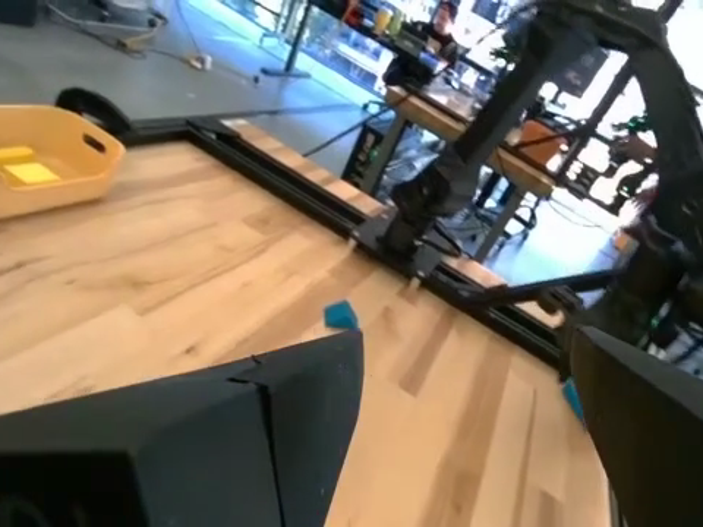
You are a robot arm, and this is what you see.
Along the gripper's pointing direction, the blue block at pixel [339, 312] lies ahead of the fingertips by 386 millimeters.
Taken left-right from the claw, the blue block at pixel [339, 312] is located 106 millimeters to the left.
